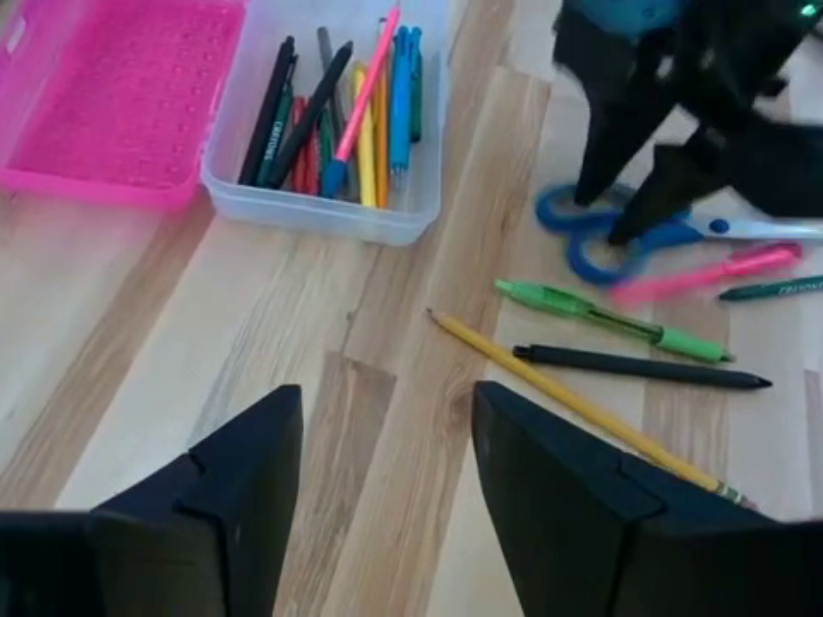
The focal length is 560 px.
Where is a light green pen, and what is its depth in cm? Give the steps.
Position in the image: (532, 293)
Opposite edges: (496, 282), (734, 359)
Size in pixels = √((734 − 496)² + (359 − 282)²) = 250 px
Actual size ≈ 14.0 cm
Depth = focal length × actual size ÷ size in pixels = 560 × 14.0 ÷ 250 = 31.4 cm
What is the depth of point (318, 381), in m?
0.291
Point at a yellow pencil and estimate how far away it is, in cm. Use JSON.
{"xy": [547, 384], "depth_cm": 29.7}
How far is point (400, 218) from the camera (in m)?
0.310
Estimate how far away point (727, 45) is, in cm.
24.4
